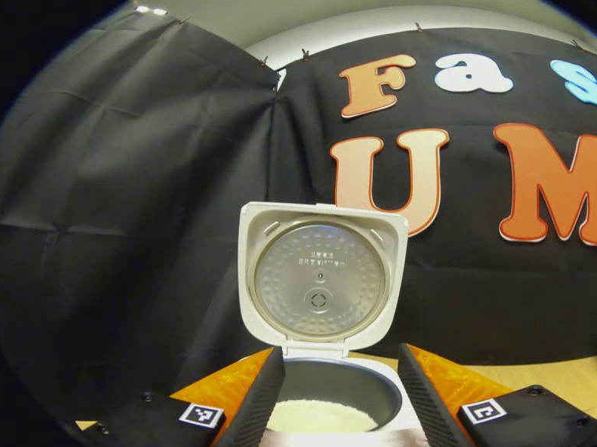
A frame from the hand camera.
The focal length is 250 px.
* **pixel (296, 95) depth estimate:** 91.7 centimetres
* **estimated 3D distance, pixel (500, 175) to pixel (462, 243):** 20.1 centimetres
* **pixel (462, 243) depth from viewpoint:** 44.9 centimetres
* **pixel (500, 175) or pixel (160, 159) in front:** pixel (500, 175)
